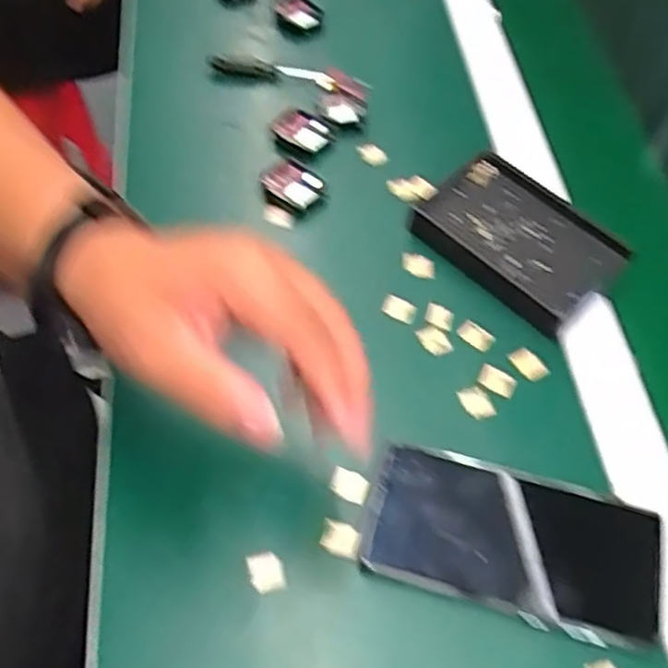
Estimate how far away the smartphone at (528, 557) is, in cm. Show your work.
Edges: (368, 497), (661, 585)
Actual span across the view ≈ 17.0 cm
Span in pixels = √((661 − 368)² + (585 − 497)²) = 306 px
Focal length ≈ 710 px
Distance = focal length × actual span ÷ span in pixels = 710 × 17.0 ÷ 306 = 39.4 cm
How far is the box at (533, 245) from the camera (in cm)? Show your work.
Edges: (450, 175), (604, 292)
Actual span across the view ≈ 14.0 cm
Span in pixels = √((604 − 450)² + (292 − 175)²) = 193 px
Distance = focal length × actual span ÷ span in pixels = 710 × 14.0 ÷ 193 = 51.5 cm
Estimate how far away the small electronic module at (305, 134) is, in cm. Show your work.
Edges: (275, 119), (329, 144)
Actual span across the view ≈ 4.9 cm
Span in pixels = √((329 − 275)² + (144 − 119)²) = 60 px
Distance = focal length × actual span ÷ span in pixels = 710 × 4.9 ÷ 60 = 58.0 cm
